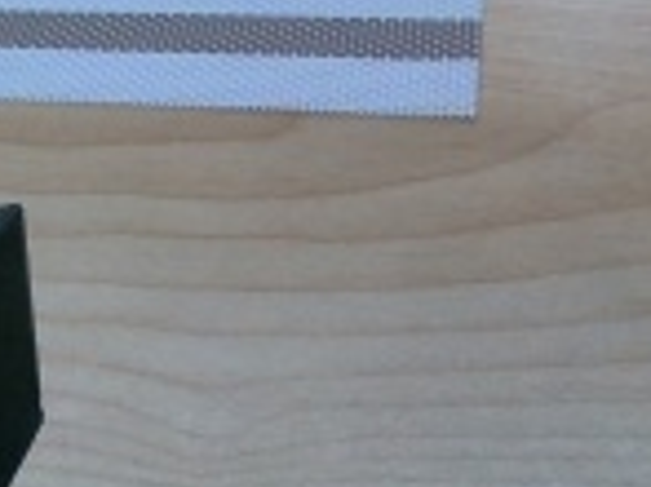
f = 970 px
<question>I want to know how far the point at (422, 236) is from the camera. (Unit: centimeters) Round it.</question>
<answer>18</answer>
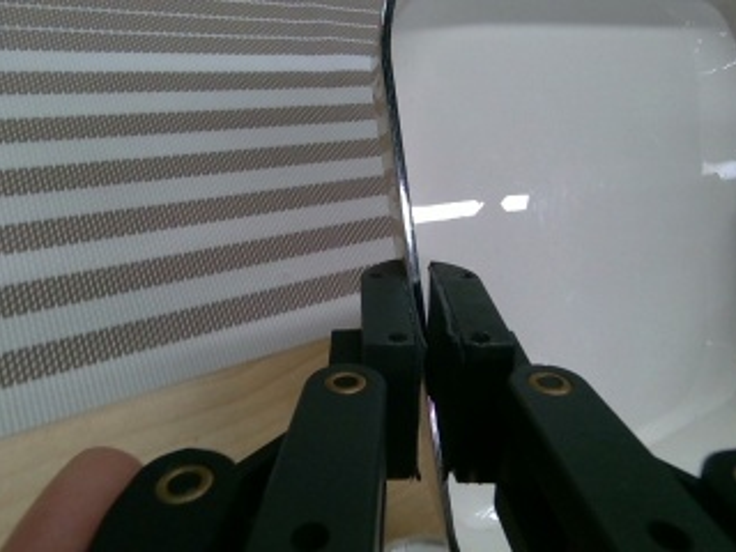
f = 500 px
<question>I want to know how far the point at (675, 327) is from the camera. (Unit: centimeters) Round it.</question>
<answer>16</answer>
